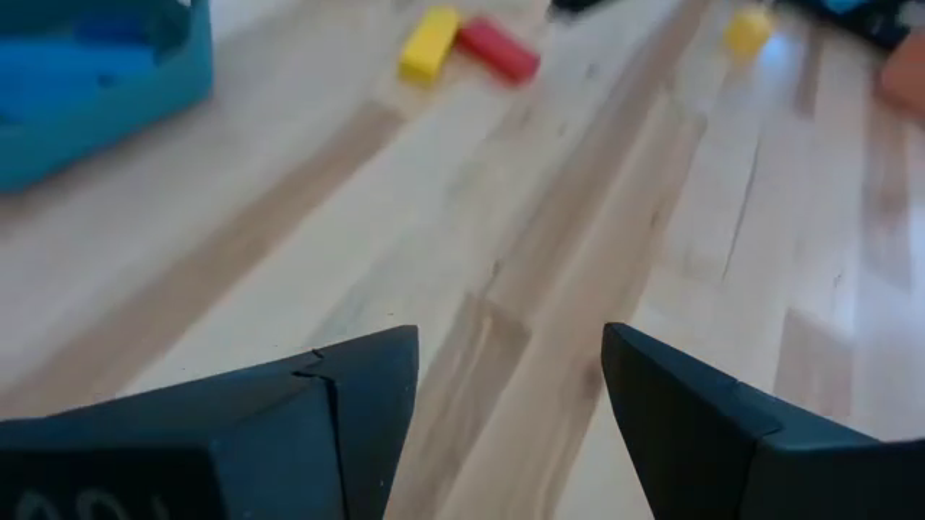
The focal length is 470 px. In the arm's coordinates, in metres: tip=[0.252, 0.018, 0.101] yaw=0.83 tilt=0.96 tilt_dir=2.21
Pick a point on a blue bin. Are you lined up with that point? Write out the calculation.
Blue bin: at (44, 143)
Where the gripper would land if lowered vertically: (425, 447)
Gap right in the image ≈ -0.182 m
Gap up in the image ≈ 0.114 m
Image right, in the arm's axes = (cos(yaw), sin(yaw)) = (cos(0.83), sin(0.83)) = (0.675, 0.738)
Image up, in the arm's axes = (-sin(yaw), cos(yaw)) = (-0.738, 0.675)
Move = gap right × image right + gap up × image up = -0.182 × (0.675, 0.738) + 0.114 × (-0.738, 0.675) = (-0.207, -0.057) m
Target = tip + move = (0.252, 0.018) + (-0.207, -0.057) = (0.045, -0.039) m
Distance to move = √((-0.207)² + (-0.057)²) = 0.215 m
Lined up (within 0.02 m)? 0.215 ≥ 0.02, so no
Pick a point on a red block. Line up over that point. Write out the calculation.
Red block: at (483, 41)
Where the gripper would land if lowered vertically: (425, 447)
Gap right in the image ≈ 0.025 m
Gap up in the image ≈ 0.280 m
Image right, in the arm's axes = (cos(yaw), sin(yaw)) = (cos(0.83), sin(0.83)) = (0.675, 0.738)
Image up, in the arm's axes = (-sin(yaw), cos(yaw)) = (-0.738, 0.675)
Move = gap right × image right + gap up × image up = 0.025 × (0.675, 0.738) + 0.280 × (-0.738, 0.675) = (-0.190, 0.207) m
Target = tip + move = (0.252, 0.018) + (-0.190, 0.207) = (0.062, 0.225) m
Distance to move = √((-0.190)² + 0.207²) = 0.281 m
Lined up before moving (within 0.02 m)? 0.281 ≥ 0.02, so no
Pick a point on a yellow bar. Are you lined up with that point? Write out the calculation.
Yellow bar: at (425, 51)
Where the gripper would land if lowered vertically: (425, 447)
Gap right in the image ≈ -0.017 m
Gap up in the image ≈ 0.251 m
Image right, in the arm's axes = (cos(yaw), sin(yaw)) = (cos(0.83), sin(0.83)) = (0.675, 0.738)
Image up, in the arm's axes = (-sin(yaw), cos(yaw)) = (-0.738, 0.675)
Move = gap right × image right + gap up × image up = -0.017 × (0.675, 0.738) + 0.251 × (-0.738, 0.675) = (-0.197, 0.157) m
Target = tip + move = (0.252, 0.018) + (-0.197, 0.157) = (0.055, 0.175) m
Distance to move = √((-0.197)² + 0.157²) = 0.252 m
Lined up (within 0.02 m)? 0.252 ≥ 0.02, so no
